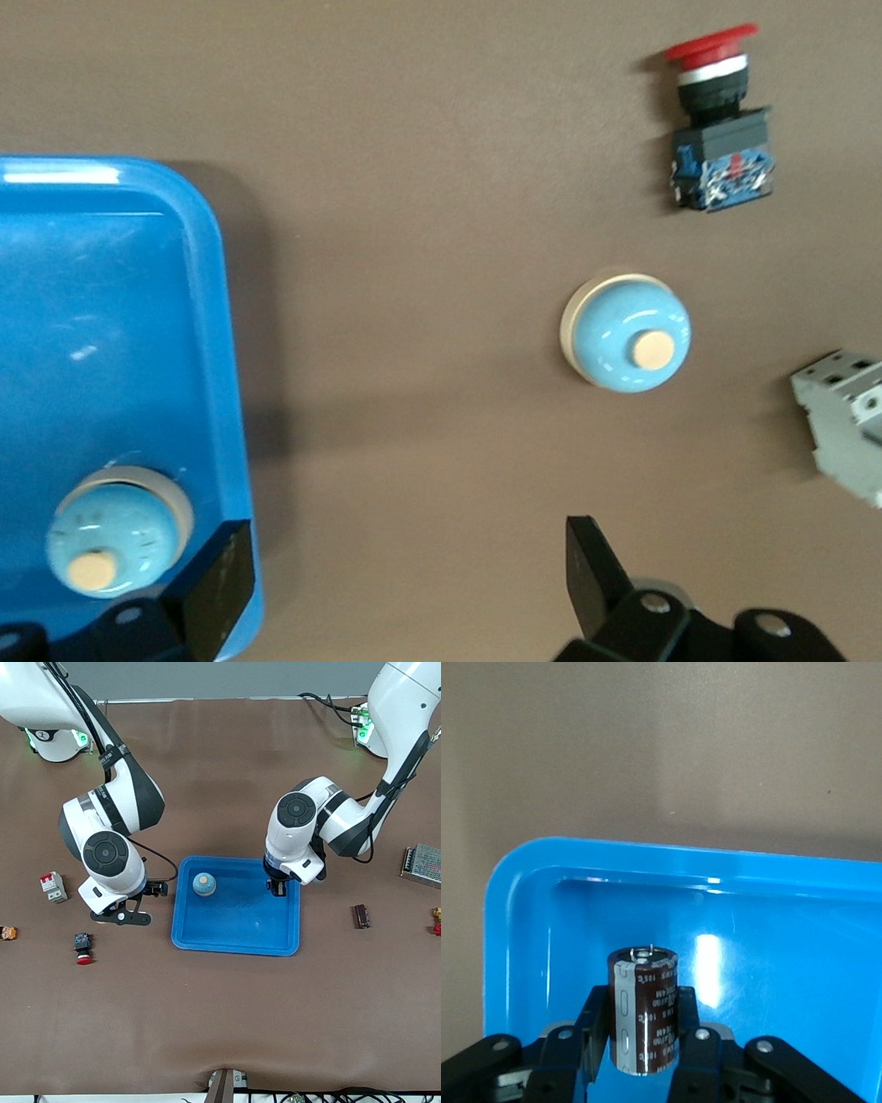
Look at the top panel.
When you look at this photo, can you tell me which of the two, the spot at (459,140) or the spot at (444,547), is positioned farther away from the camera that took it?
spot at (444,547)
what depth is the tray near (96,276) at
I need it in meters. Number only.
0.255
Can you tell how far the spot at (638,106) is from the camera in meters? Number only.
0.264
